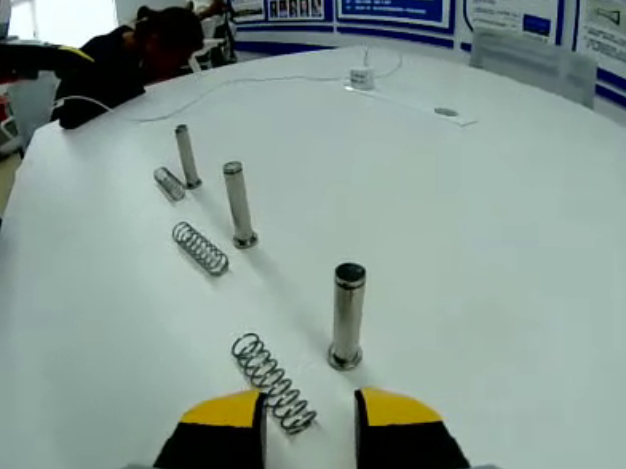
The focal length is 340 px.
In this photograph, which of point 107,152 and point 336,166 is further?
point 107,152

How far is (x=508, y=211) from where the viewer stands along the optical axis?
248mm

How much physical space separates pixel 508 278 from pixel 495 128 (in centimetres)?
31.8

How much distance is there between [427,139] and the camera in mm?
367

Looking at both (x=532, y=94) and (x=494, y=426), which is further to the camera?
(x=532, y=94)

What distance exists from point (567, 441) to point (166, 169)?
0.36m

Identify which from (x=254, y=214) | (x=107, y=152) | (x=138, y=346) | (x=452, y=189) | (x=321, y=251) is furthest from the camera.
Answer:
(x=107, y=152)

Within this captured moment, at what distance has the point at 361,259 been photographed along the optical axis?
0.683ft

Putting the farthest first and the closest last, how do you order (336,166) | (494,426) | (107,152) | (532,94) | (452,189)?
1. (532,94)
2. (107,152)
3. (336,166)
4. (452,189)
5. (494,426)

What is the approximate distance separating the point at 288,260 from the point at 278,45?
12.798 feet

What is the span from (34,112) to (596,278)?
1.39 m

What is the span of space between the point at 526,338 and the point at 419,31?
2.54m

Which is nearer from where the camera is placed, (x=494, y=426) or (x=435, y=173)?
(x=494, y=426)

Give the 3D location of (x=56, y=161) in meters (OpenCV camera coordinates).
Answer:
(-0.380, -0.108, 0.386)

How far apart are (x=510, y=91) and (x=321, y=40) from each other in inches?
107.82

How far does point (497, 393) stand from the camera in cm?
12.9

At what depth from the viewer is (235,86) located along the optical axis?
0.61 m

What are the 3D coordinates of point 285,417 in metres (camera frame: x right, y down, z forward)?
(-0.012, 0.078, 0.128)

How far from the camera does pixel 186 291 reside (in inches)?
7.47

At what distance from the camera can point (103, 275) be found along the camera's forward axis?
20.0 cm

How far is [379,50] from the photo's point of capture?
107.7 centimetres

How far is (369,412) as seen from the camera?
8.7 cm

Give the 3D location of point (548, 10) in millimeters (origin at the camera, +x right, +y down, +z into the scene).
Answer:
(1351, -1287, 1247)
